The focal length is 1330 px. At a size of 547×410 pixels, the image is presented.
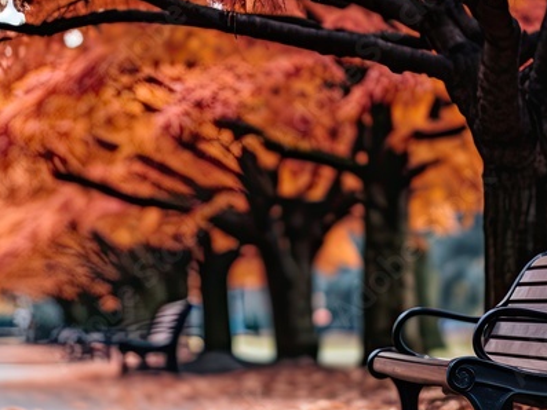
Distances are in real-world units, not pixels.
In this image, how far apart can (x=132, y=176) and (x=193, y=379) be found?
11.1ft

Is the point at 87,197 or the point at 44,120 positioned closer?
the point at 44,120

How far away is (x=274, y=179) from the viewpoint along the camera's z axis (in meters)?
21.1

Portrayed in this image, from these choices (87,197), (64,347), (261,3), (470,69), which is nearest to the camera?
(261,3)

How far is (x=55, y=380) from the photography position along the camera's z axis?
65.2 ft

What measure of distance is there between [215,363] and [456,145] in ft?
18.6

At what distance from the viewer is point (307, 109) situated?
16.9m

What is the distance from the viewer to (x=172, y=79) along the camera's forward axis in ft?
53.8

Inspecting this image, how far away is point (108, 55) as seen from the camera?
1468 cm

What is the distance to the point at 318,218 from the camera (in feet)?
68.7

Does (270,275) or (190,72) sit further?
(270,275)

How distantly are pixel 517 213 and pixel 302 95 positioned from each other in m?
8.40

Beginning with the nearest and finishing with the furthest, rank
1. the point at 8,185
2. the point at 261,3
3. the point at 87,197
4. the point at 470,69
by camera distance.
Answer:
1. the point at 261,3
2. the point at 470,69
3. the point at 8,185
4. the point at 87,197

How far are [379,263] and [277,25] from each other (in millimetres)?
9419

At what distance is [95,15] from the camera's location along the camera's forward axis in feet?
28.3

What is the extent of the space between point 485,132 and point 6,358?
85.8 feet

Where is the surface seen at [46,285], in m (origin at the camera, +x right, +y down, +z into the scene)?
(-6.63, 2.35, 38.60)

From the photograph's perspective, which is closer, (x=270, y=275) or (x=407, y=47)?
(x=407, y=47)

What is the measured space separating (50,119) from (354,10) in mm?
3712

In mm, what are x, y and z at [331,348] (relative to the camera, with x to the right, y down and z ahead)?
(1930, 4805, 44240)

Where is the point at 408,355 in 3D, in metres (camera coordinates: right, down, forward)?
(0.70, 0.78, 6.87)

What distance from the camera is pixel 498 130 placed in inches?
337

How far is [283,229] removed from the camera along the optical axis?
72.2 ft
